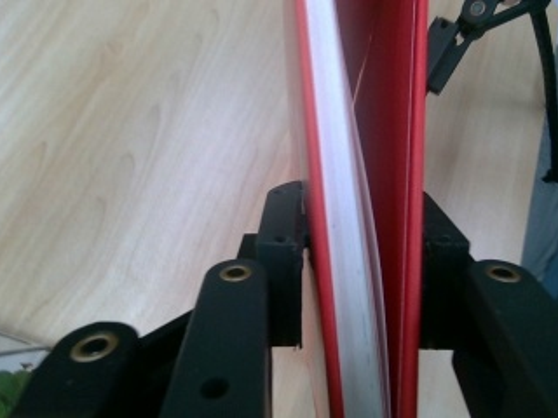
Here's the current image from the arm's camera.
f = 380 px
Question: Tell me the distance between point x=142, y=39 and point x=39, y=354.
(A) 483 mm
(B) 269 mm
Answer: B

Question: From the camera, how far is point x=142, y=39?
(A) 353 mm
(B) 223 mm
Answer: A

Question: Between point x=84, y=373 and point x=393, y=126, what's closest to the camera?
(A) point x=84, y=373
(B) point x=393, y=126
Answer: A

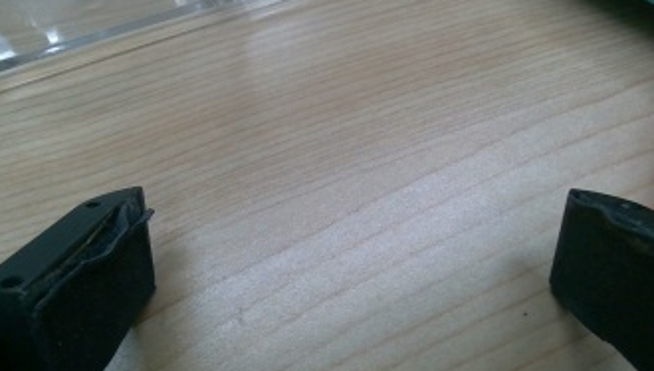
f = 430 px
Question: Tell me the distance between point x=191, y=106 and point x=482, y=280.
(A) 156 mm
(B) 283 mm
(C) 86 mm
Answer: C

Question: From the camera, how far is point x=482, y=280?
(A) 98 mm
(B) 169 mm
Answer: A

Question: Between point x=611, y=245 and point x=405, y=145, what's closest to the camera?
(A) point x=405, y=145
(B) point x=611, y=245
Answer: B

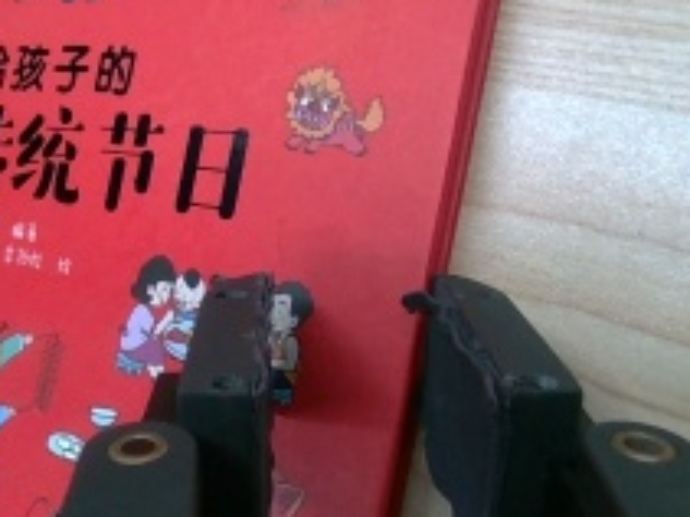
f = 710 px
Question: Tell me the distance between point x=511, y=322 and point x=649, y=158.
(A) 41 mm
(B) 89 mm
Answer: A

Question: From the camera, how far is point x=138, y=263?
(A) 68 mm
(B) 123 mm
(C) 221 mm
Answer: B

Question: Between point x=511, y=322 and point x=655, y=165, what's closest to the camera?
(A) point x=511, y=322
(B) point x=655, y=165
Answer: A

